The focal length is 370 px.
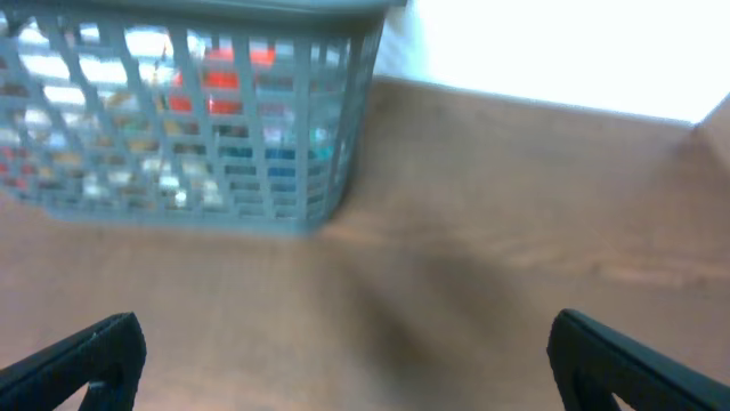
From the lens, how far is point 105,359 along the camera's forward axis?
0.081 meters

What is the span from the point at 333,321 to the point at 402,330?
0.067 meters

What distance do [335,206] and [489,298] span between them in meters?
0.192

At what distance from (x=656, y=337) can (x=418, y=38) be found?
502mm

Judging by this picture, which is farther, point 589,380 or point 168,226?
point 168,226

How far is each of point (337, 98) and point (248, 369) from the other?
245mm

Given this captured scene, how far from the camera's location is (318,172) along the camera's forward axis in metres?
0.334

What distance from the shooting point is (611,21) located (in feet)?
1.740

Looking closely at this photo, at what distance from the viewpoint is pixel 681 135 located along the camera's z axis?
614 mm

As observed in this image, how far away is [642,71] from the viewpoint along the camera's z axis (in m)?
0.580

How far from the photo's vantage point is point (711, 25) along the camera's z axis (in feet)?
1.703

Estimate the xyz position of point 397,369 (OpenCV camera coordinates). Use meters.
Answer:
(0.033, 0.151, 0.338)

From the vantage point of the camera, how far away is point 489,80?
2.059 feet

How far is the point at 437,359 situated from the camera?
347mm

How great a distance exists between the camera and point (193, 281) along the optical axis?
0.374 metres

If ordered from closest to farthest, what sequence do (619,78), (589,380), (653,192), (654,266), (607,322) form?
(589,380) < (607,322) < (654,266) < (653,192) < (619,78)

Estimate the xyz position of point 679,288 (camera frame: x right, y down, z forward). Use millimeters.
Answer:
(365, 97, 421)

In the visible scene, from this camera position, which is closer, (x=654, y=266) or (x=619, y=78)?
(x=654, y=266)

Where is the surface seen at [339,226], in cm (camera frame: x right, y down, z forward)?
(-2.6, 2.7, 43.3)

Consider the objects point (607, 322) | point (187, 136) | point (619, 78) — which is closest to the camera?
point (187, 136)

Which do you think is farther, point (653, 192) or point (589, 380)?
point (653, 192)

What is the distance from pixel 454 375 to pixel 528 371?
0.238ft

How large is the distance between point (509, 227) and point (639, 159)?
285mm
